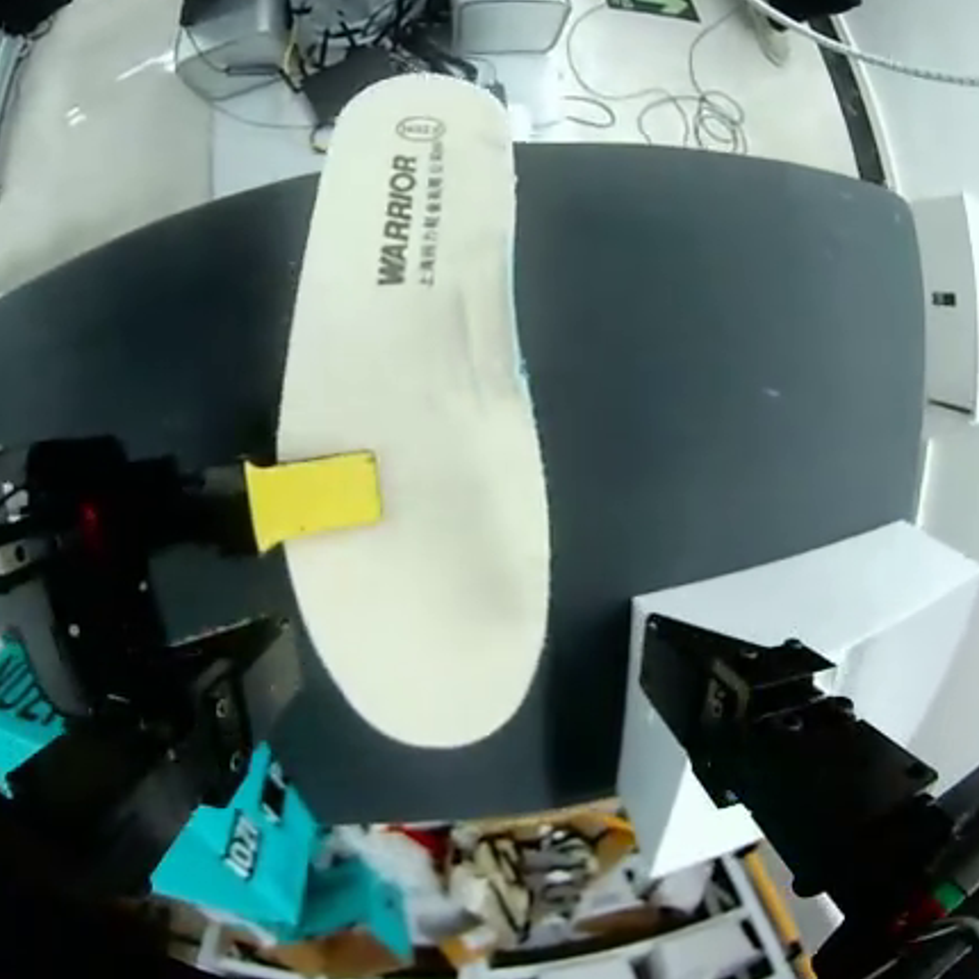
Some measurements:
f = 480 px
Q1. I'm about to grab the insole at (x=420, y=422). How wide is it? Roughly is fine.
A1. 3 inches.

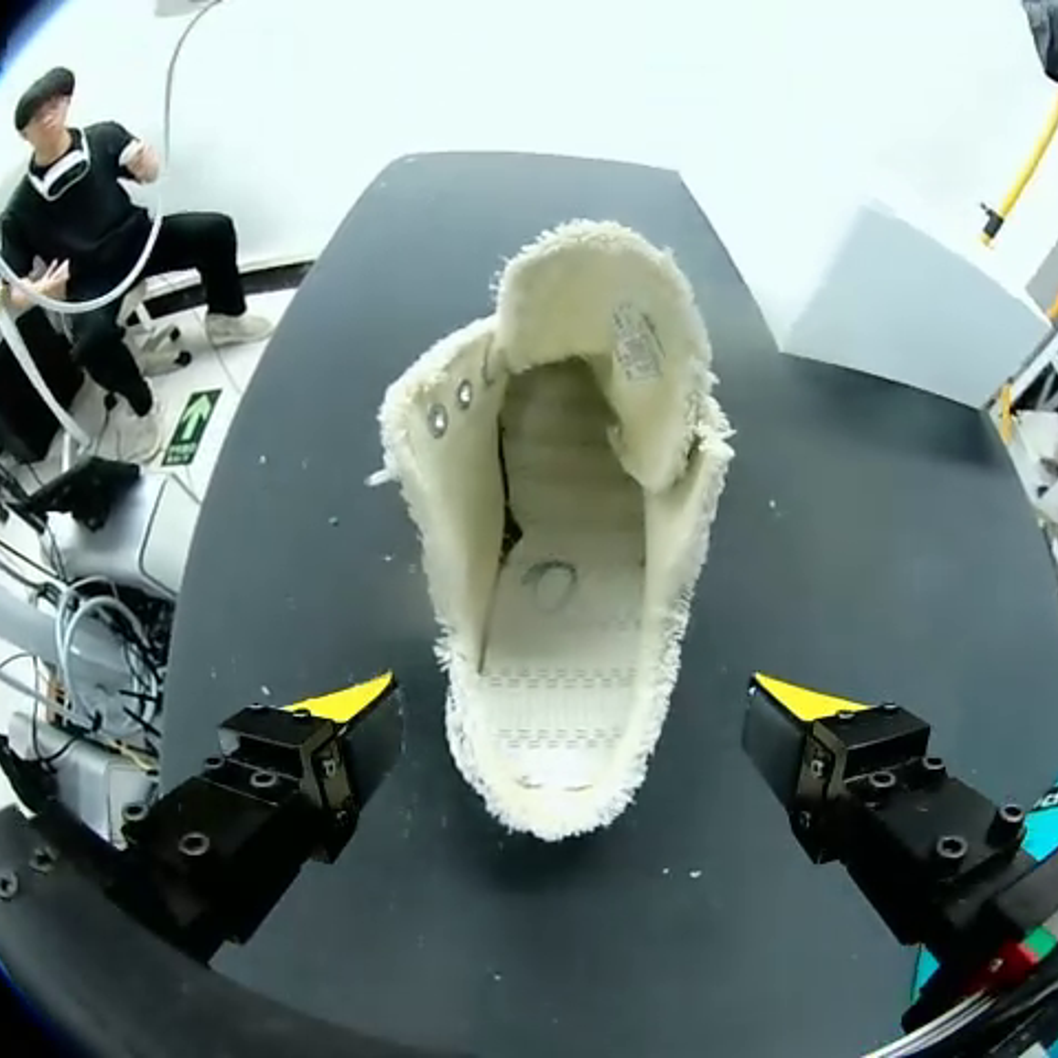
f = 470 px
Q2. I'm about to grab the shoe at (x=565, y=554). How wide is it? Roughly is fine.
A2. 3 inches.

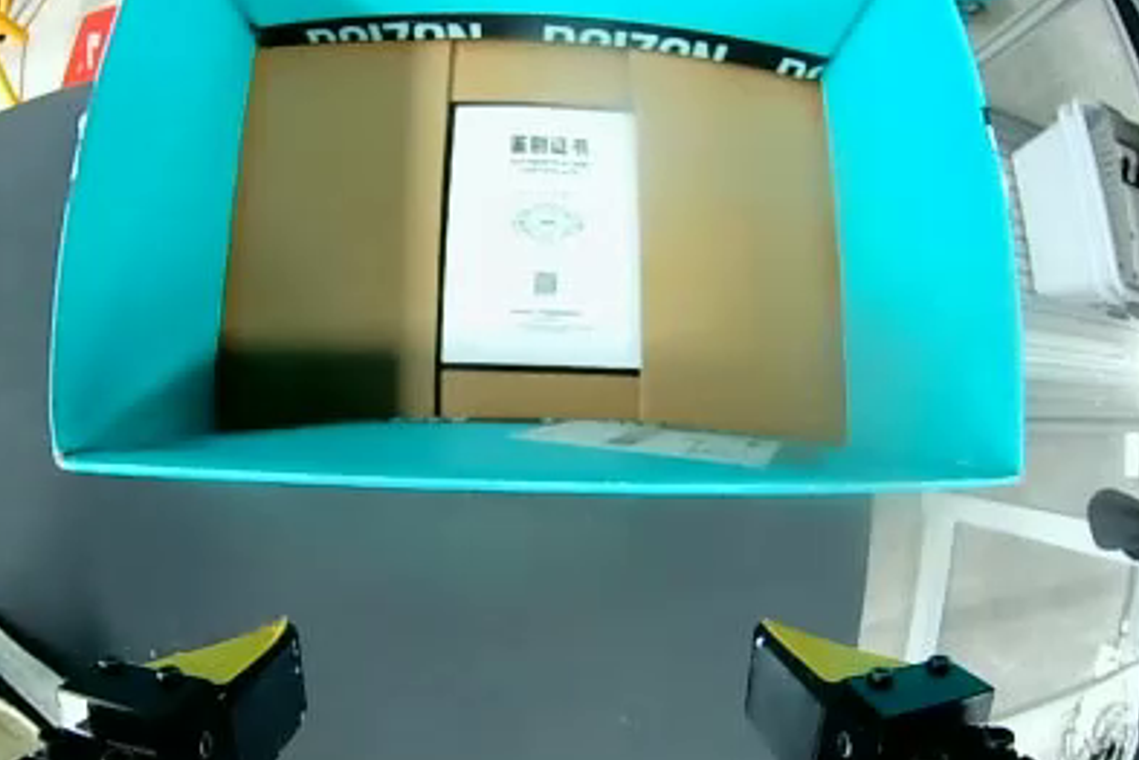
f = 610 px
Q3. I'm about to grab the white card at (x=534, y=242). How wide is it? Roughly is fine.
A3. 4 inches.

